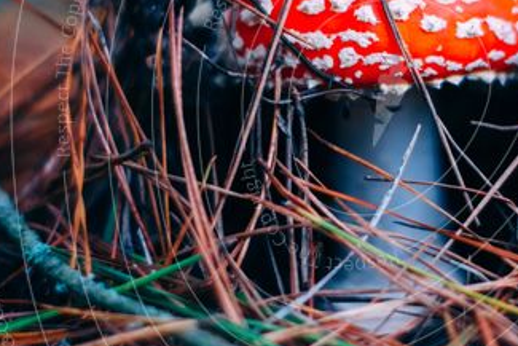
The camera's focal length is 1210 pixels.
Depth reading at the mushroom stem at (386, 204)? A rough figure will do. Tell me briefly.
Around 28 cm.

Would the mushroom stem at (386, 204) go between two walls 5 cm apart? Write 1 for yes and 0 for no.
1

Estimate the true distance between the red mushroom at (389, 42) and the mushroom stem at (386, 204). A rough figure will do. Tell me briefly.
It comes to 4 cm.

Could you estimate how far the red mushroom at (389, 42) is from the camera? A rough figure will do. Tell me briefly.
26 cm, roughly.

